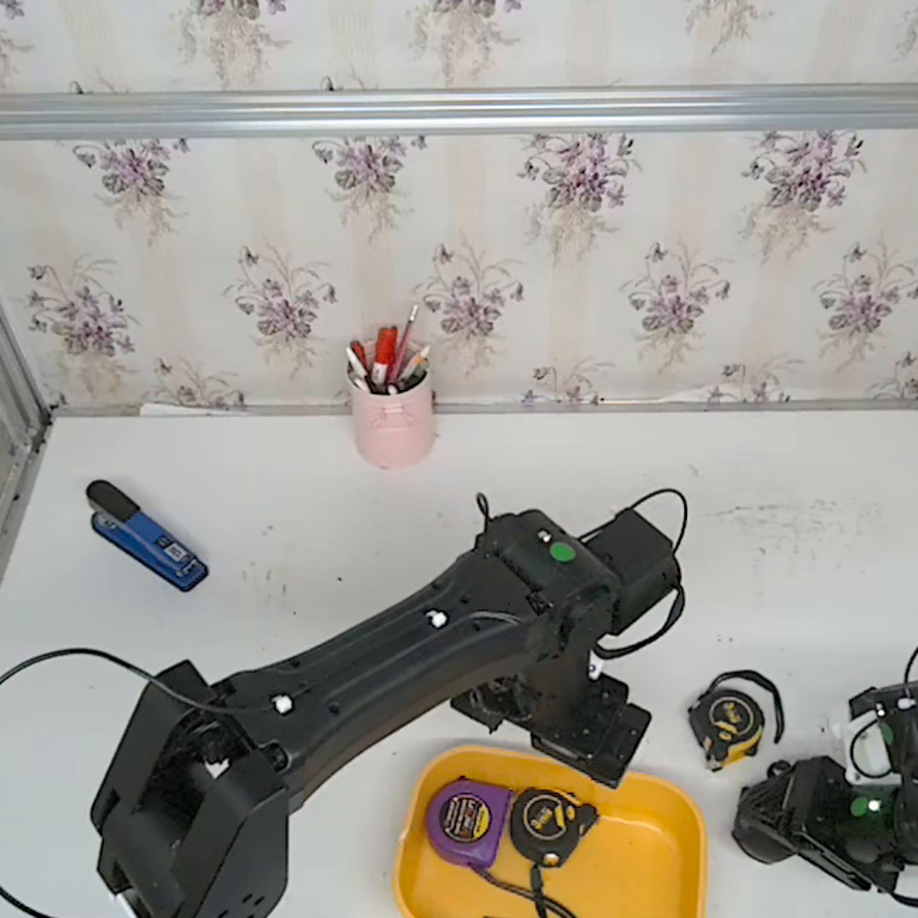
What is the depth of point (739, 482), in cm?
117.6
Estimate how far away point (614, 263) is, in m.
1.126
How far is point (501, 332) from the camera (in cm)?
119.9
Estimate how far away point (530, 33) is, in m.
0.937
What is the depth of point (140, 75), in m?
0.958
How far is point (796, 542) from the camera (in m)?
1.109
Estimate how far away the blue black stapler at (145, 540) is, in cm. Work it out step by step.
True size ≈ 16.0 cm
Edge pixels: (85, 494), (205, 585)
Size in the image = √((205 - 85)² + (585 - 494)²) = 151 px
Focal length ≈ 1030 px
Distance from the camera = focal length · true size / size in the image = 1030 · 16.0 / 151 = 109.1 cm
